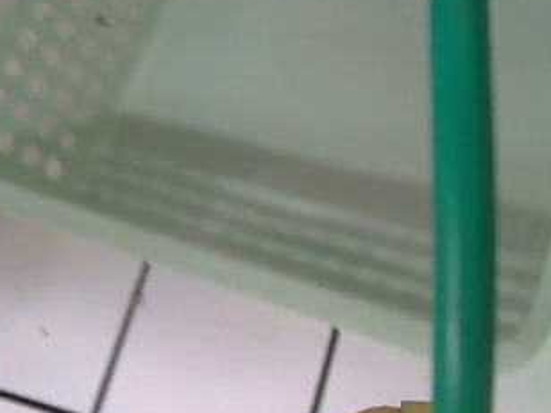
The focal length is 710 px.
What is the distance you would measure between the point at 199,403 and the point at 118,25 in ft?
0.614

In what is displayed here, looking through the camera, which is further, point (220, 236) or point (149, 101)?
point (149, 101)

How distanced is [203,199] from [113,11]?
104mm

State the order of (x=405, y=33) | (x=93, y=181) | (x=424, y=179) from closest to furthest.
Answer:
(x=424, y=179)
(x=405, y=33)
(x=93, y=181)

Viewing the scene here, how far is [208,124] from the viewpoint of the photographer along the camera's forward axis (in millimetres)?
356

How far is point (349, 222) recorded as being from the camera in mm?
310

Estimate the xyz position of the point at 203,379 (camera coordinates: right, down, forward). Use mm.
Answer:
(-30, 74, 315)

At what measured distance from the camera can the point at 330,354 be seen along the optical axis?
0.971ft

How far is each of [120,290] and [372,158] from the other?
13.3cm

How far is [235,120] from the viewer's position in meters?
0.351

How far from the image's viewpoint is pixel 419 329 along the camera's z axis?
20.4 cm

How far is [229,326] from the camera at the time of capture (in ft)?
1.044

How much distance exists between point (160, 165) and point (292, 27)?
9.5 centimetres

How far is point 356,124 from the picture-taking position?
0.325 metres

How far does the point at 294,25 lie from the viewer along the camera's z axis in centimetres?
35.6

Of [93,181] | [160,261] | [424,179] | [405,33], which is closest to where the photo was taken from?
[160,261]

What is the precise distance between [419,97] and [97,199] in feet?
0.538

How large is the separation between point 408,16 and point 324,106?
60 millimetres

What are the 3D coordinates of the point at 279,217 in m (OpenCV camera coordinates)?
(0.003, 0.005, 0.324)

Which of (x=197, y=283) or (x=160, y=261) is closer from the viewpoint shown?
(x=160, y=261)

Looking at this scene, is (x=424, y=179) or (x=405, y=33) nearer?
(x=424, y=179)

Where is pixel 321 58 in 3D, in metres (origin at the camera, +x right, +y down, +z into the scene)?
(0.023, -0.073, 0.344)

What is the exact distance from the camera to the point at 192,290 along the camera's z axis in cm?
33.1
